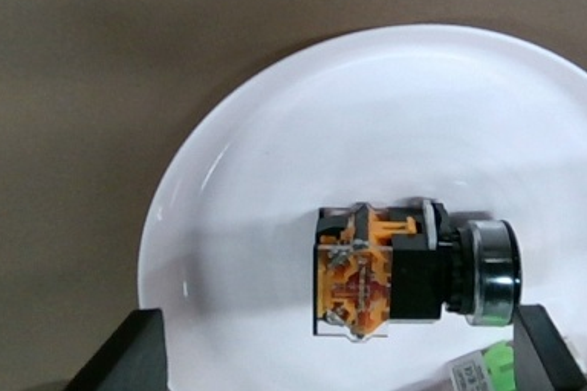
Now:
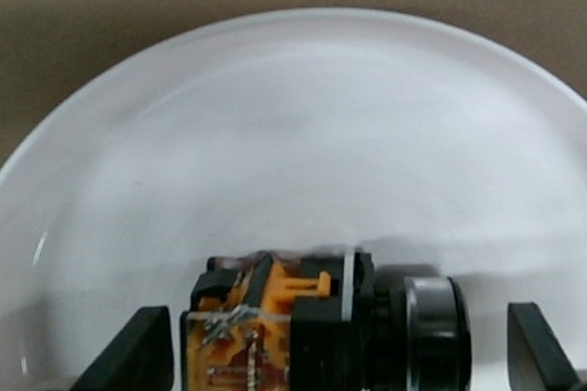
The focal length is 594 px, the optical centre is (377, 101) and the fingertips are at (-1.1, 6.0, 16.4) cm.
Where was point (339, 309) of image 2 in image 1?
[426, 242]
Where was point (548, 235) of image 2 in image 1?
[576, 188]
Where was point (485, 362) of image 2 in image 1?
[531, 283]
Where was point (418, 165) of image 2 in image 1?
[476, 135]
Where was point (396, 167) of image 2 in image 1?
[460, 137]
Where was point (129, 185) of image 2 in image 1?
[260, 155]
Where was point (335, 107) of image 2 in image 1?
[412, 94]
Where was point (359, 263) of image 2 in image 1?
[436, 210]
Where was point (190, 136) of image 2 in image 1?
[305, 118]
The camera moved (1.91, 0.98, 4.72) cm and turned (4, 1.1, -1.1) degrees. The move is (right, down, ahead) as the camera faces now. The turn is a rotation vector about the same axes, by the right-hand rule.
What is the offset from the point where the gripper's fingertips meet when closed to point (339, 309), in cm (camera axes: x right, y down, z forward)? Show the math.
In image 1: (426, 242)
Lens distortion: small
Without the rotation = (426, 242) rotated by (-4, -1.1, 1.1) degrees = (412, 287)
Parallax in x = 412 − 339 = 73 px
Pixels from centre = 412 − 377 = 35 px
Depth = (focal length × move right − pixels from centre × move ahead) / parallax = (594 × 1.91 − 35 × 4.72) / 73 = (1134.54 − 165.2) / 73 = 969.34 / 73 = 13.3 cm
Right of the camera = (x − centre x) × depth / focal length = (339 − 377) × 13.3 / 594 = -0.9 cm
Down from the camera = (y − centre y) × depth / focal length = (309 − 101) × 13.3 / 594 = 4.7 cm
From the fingertips = (right, down, depth) − fingertips = (-0.9, 4.7, 13.3) − (-1.1, 6.0, 16.4) = (0.2, -1.3, -3.1) cm
Would the fingertips close on that exact spot? maybe
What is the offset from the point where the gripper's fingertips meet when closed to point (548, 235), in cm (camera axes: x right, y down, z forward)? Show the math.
In image 1: (576, 188)
Lens distortion: small
Without the rotation = (576, 188) rotated by (-4, -1.1, 1.1) degrees = (564, 234)
Parallax in x = 564 − 548 = 16 px
Pixels from centre = 564 − 377 = 187 px
Depth = (focal length × move right − pixels from centre × move ahead) / parallax = (594 × 1.91 − 187 × 4.72) / 16 = (1134.54 − 882.64) / 16 = 251.9 / 16 = 15.7 cm
Right of the camera = (x − centre x) × depth / focal length = (548 − 377) × 15.7 / 594 = 4.5 cm
Down from the camera = (y − centre y) × depth / focal length = (235 − 101) × 15.7 / 594 = 3.5 cm
From the fingertips = (right, down, depth) − fingertips = (4.5, 3.5, 15.7) − (-1.1, 6.0, 16.4) = (5.6, -2.5, -0.7) cm
Would the fingertips close on that exact spot? no
